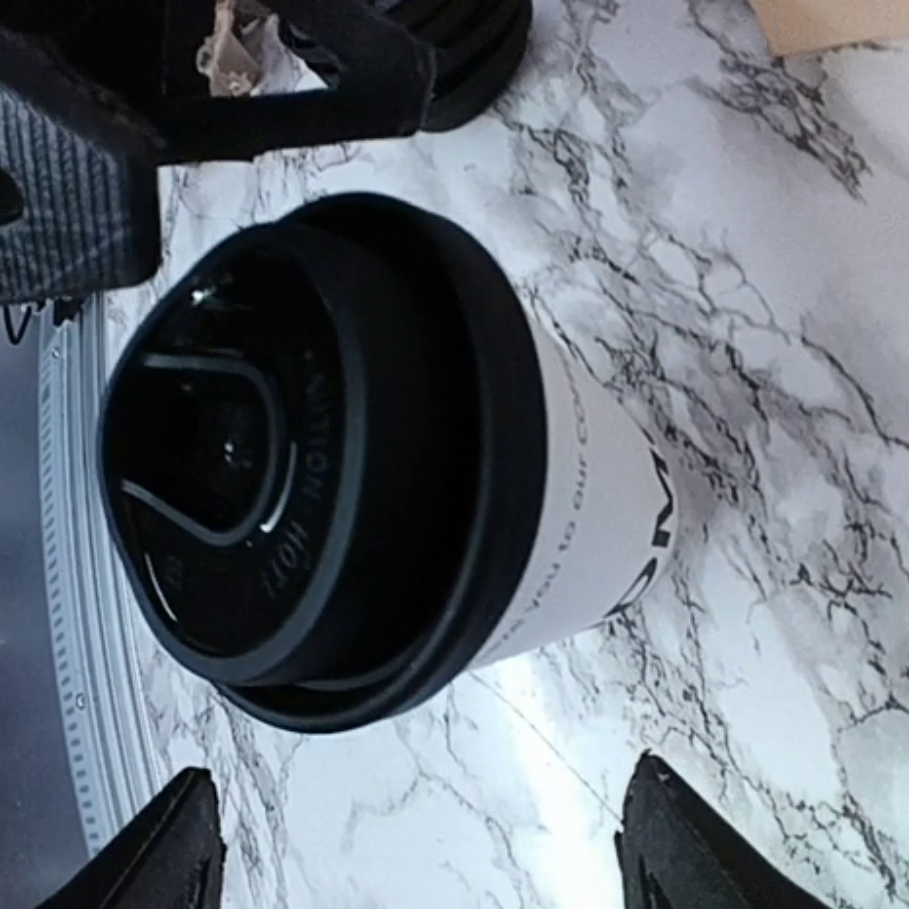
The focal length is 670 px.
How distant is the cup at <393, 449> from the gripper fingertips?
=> ~5.5 centimeters
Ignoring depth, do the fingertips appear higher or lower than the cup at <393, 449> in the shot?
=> lower
